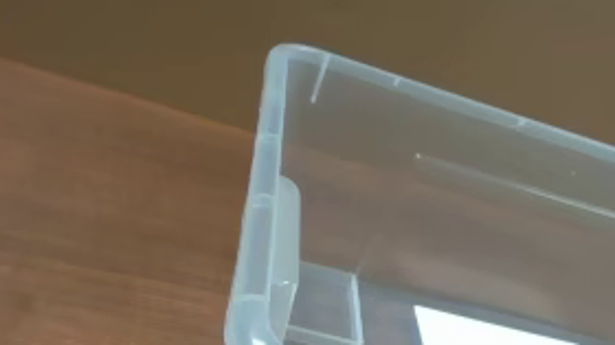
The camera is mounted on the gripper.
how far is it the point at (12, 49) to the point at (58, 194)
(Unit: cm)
It comes to 20.1cm.
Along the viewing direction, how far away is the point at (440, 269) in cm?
Estimated at 45.5cm.
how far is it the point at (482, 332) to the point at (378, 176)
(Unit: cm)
It comes to 11.9cm.
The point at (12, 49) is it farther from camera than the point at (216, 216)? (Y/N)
Y
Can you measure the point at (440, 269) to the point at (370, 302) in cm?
Roughly 5.5cm.
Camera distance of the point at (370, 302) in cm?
I'd say 43.2cm.
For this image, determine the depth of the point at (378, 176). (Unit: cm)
Roughly 42.9cm.
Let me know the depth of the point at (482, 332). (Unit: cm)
Depth: 43.8cm.
